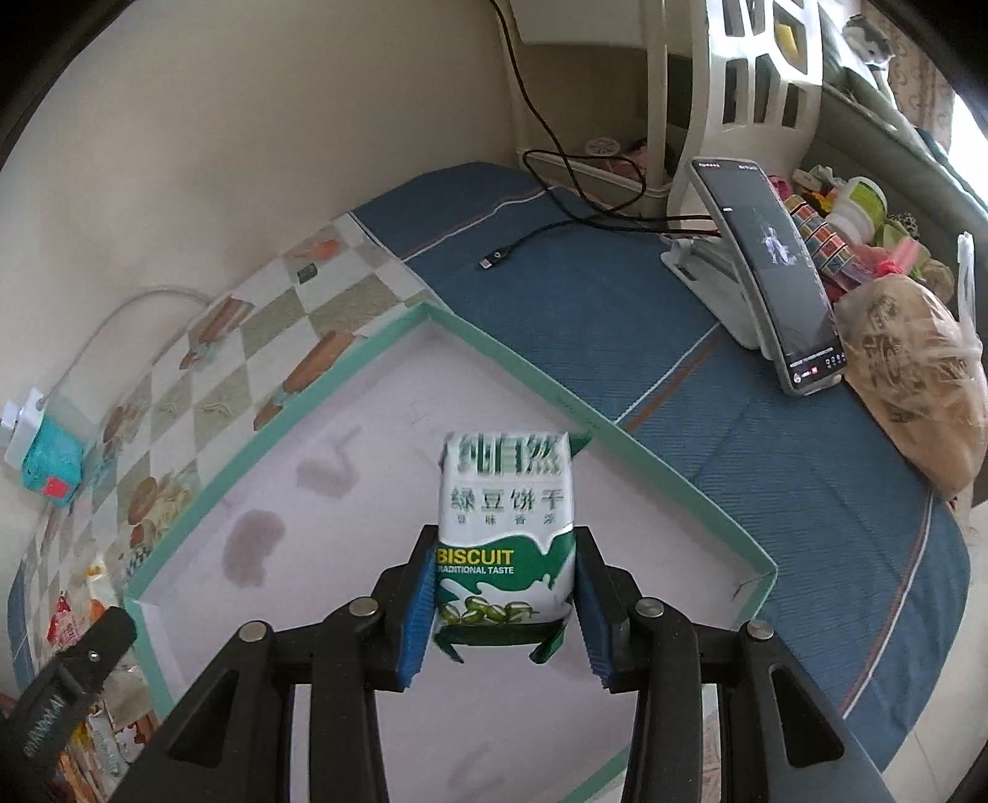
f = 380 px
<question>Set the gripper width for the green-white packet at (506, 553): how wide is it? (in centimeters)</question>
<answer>3.8 centimeters</answer>
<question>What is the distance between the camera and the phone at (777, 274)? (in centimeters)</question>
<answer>16.9 centimeters</answer>
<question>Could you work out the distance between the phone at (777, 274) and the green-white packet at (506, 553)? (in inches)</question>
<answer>8.7 inches</answer>
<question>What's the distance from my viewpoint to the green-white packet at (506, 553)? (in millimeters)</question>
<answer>100 millimeters</answer>
